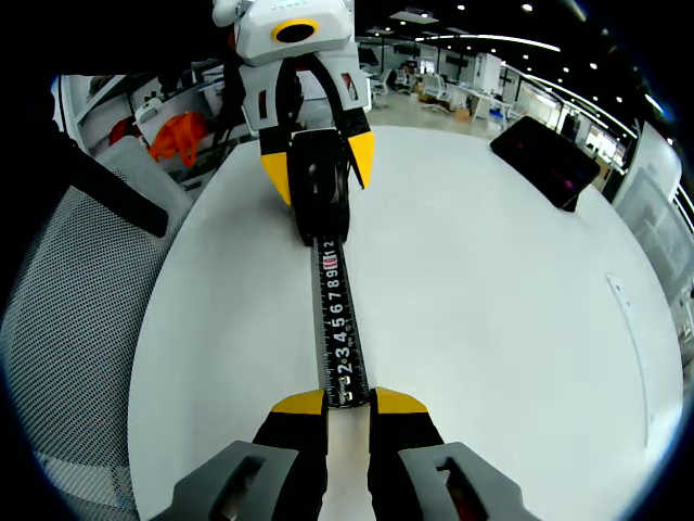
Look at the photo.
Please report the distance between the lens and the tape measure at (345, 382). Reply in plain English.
The camera is separated from the tape measure at (345, 382) by 4.7 inches.
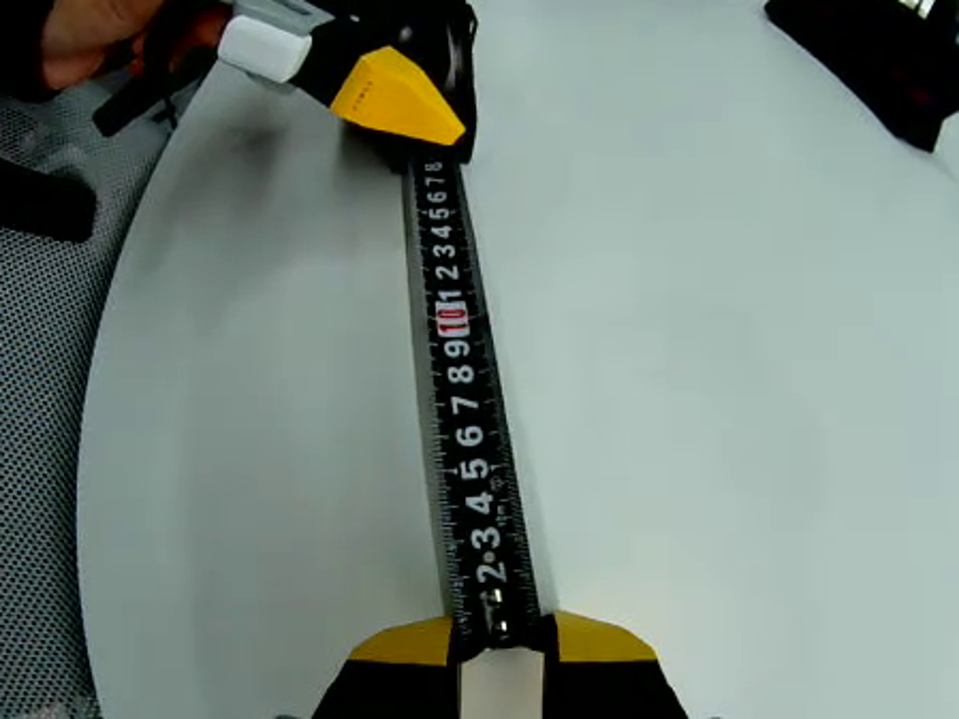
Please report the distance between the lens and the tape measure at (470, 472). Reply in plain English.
The camera is separated from the tape measure at (470, 472) by 4.8 inches.
